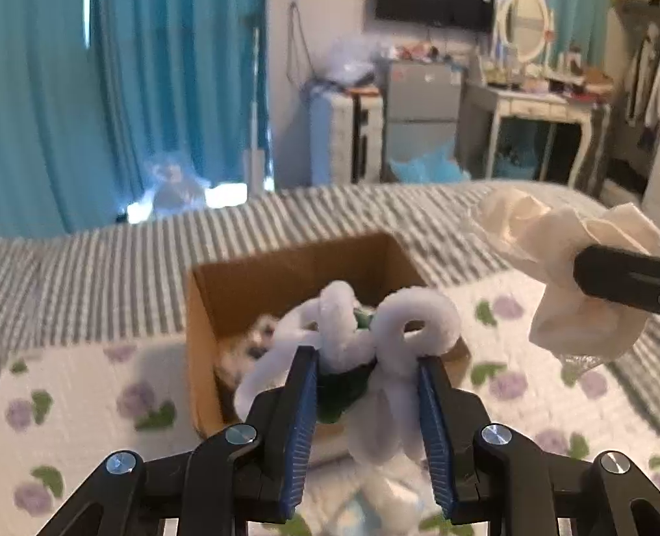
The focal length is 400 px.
Q1. Please report the distance between the lens and the spot at column 121, row 307. Measure in meters.
A1. About 0.48 meters.

Q2. Estimate the camera's range to the spot at column 121, row 141. Measure in meters.
A2. About 1.94 meters.

Q3. What's the depth to the spot at column 551, row 152, in meters?
A3. About 2.36 meters.

Q4. Estimate the distance between the camera and the spot at column 184, row 207. Measure in meters.
A4. About 1.55 meters.

Q5. Using depth, how far is the spot at column 497, row 159 from the spot at column 108, row 419, in meters?
A5. About 2.22 meters.

Q6. Please identify which of the spot at column 108, row 419 and the spot at column 497, row 159 is nearest the camera.
A6. The spot at column 108, row 419.

